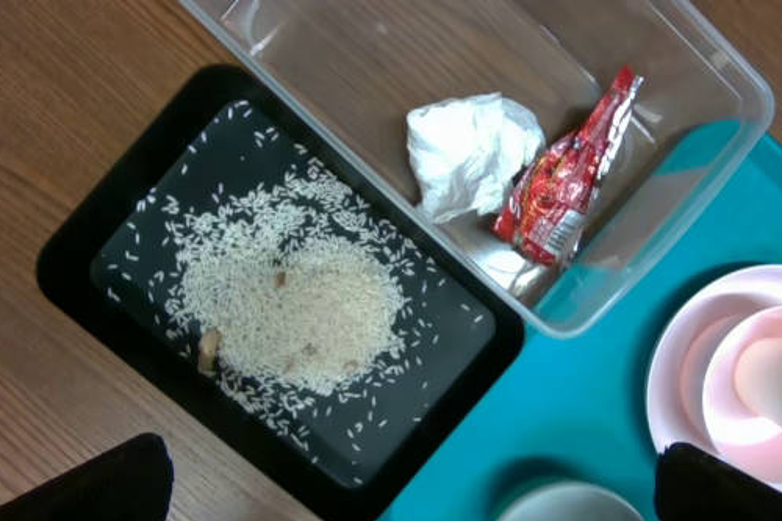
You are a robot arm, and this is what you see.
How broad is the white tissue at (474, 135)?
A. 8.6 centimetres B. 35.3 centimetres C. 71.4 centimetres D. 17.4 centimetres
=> A
